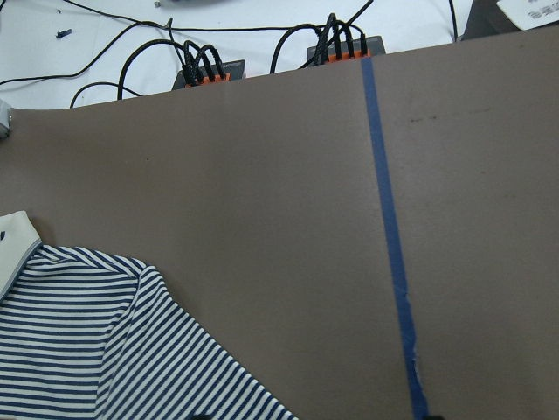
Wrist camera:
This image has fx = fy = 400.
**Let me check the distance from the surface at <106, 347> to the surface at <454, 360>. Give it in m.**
around 0.258 m

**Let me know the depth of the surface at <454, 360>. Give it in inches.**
around 10.7 in

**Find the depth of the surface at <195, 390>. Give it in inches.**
around 11.6 in

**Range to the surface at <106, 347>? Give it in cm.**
around 31.8 cm

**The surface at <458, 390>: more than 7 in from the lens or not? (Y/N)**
Y

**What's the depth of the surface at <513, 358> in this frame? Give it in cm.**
around 26.5 cm

